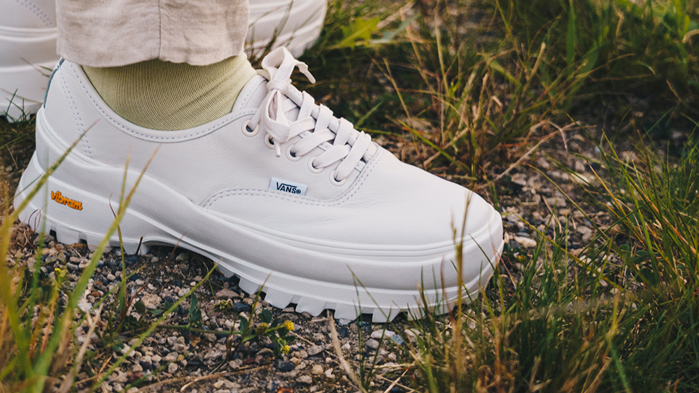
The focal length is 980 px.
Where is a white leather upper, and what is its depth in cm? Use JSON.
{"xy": [253, 164], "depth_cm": 57.3}
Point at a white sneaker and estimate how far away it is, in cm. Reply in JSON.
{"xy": [267, 201], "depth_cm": 57.5}
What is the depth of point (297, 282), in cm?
57.3
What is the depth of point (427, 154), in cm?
68.2
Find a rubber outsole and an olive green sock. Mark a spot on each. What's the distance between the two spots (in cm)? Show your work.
Rubber outsole: at (243, 268), depth ≈ 58.2 cm
Olive green sock: at (173, 91), depth ≈ 55.5 cm
Gap in the image plane ≈ 11.2 cm
Depth gap = 58.2 - 55.5 = 2.7 cm
Straight-line distance = √(gap in the image plane² + depth gap²) = √(11.2² + 2.7²) = 11.5 cm
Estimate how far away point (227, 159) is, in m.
0.572
